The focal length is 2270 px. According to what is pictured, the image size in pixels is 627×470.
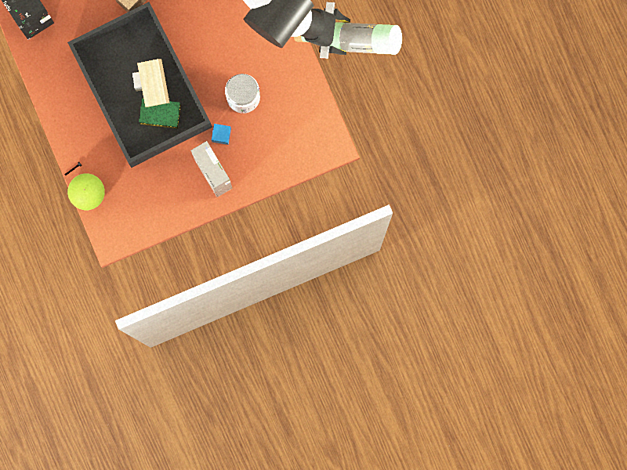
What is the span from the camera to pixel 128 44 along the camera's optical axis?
5.027 m

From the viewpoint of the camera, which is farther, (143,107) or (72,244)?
(72,244)

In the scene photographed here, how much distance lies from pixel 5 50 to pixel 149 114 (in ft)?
3.342

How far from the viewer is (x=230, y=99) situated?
4905 millimetres

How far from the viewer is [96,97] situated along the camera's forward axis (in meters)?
4.944

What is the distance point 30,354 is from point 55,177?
0.461 metres

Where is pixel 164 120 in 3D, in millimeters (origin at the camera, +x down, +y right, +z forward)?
(-252, -327, 4982)

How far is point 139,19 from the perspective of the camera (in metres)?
5.033

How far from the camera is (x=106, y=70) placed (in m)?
5.022

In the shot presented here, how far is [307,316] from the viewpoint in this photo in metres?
5.815

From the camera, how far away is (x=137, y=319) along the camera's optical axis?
15.931ft

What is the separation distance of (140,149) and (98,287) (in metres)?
0.895

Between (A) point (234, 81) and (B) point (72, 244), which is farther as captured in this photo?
(B) point (72, 244)

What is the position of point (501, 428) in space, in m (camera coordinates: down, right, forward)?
(0.494, 0.482, 5.789)

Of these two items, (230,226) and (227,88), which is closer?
(227,88)

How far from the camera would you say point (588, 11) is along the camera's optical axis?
19.315 feet

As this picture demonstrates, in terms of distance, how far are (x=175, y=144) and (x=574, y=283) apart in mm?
1322

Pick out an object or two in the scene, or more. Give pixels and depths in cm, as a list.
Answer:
- jar [242, 93]: 490.5 cm
- sponge [161, 114]: 498.3 cm
